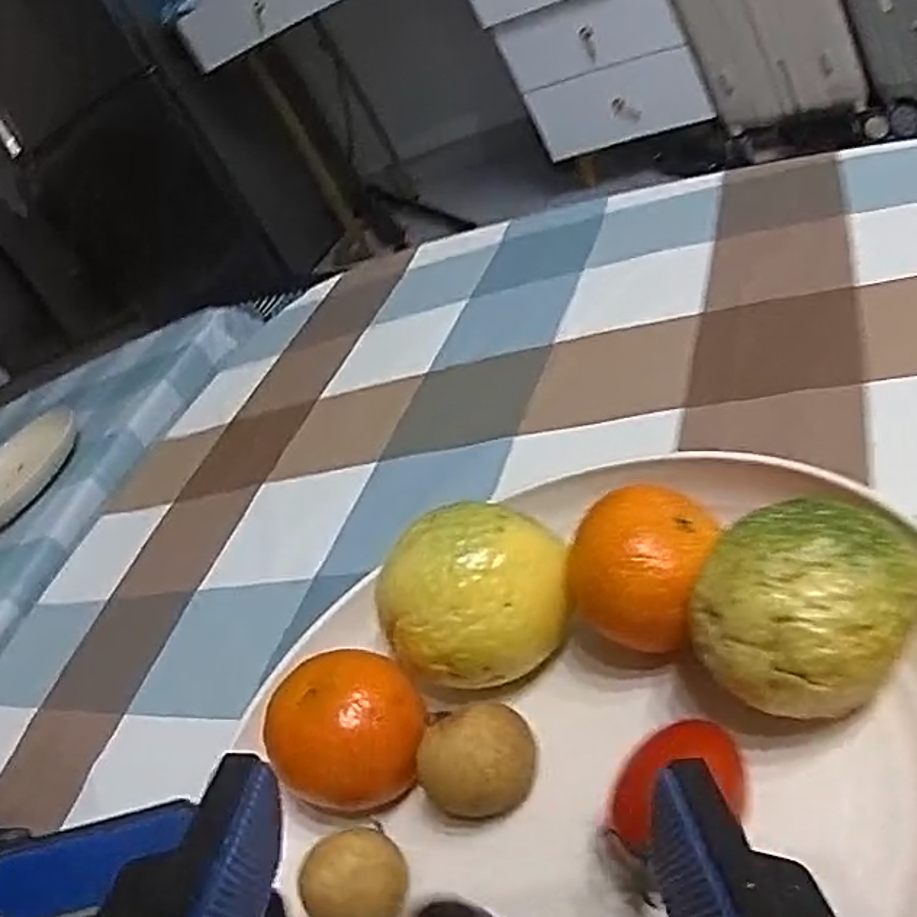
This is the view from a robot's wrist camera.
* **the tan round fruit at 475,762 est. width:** 1.1 inches
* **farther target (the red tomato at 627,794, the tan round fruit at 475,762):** the tan round fruit
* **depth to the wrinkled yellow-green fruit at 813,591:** 6.7 inches
